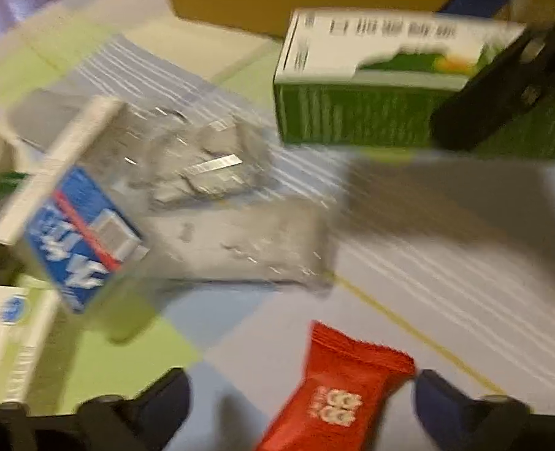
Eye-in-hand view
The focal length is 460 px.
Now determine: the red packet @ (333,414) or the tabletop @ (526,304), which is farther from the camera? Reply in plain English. Of the pair the red packet @ (333,414) and the tabletop @ (526,304), the one farther out is the tabletop.
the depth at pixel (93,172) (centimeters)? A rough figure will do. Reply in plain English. The distance between the lens and pixel (93,172) is 27 centimeters.
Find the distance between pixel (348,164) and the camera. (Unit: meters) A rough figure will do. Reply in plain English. The distance between the lens and pixel (348,164) is 0.26 meters.
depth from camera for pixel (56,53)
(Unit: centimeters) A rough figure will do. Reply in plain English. From the viewpoint of this photo, pixel (56,53) is 46 centimeters away.
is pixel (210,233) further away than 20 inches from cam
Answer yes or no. no
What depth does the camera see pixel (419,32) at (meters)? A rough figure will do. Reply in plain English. From the lens, pixel (419,32) is about 0.15 meters away.
